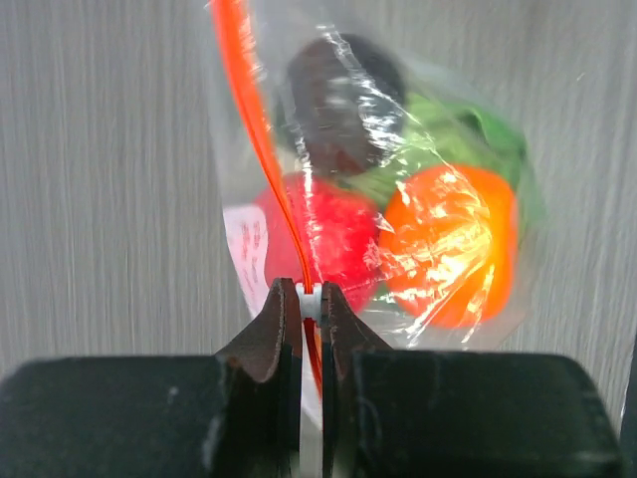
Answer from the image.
- As seen in the photo, which lies farther from the camera: the spot at pixel (x=545, y=317) or the spot at pixel (x=77, y=18)?
= spot at pixel (x=77, y=18)
- For this image, determine the depth of the spot at pixel (x=224, y=335). I need it in cm. Digits only.
= 35.4
- Please tell me the depth of the spot at pixel (x=489, y=63) as seen from the camera. I need it in cm. Digits only.
= 27.9
